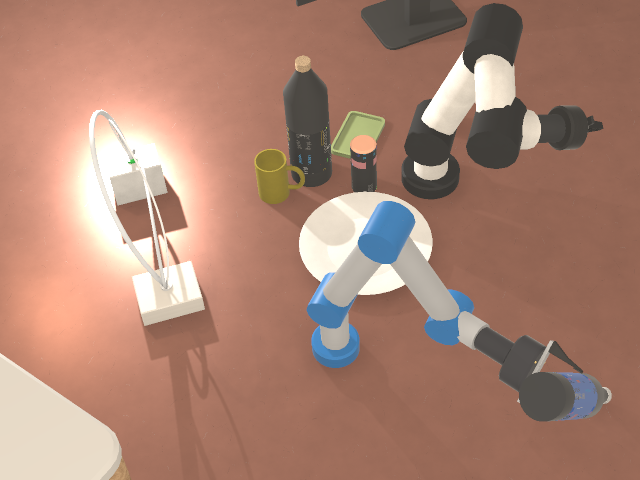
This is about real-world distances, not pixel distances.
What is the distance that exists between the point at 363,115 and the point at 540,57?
452mm

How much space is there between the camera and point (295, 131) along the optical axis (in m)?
2.162

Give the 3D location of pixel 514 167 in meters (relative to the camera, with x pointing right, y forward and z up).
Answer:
(0.412, 2.287, 0.154)

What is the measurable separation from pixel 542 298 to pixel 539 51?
28.19 inches

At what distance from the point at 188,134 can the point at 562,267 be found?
0.868m

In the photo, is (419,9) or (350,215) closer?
(350,215)

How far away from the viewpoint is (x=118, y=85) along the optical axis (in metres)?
2.514

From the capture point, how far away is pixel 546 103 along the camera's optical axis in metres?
2.405

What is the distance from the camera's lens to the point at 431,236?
84.65 inches

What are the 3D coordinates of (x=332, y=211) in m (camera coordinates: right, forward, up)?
(0.026, 2.214, 0.058)

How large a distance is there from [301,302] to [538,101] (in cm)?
75.0

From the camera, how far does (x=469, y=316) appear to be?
1891 mm

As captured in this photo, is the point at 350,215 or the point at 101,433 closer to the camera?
the point at 101,433

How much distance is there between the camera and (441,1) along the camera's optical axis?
2.634 meters

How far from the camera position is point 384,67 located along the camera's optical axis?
2.507 m

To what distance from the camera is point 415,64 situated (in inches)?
98.77

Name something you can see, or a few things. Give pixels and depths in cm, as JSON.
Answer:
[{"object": "tray", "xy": [354, 128], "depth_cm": 238.1}, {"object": "can", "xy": [363, 164], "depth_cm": 217.8}]

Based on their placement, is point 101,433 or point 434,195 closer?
point 101,433
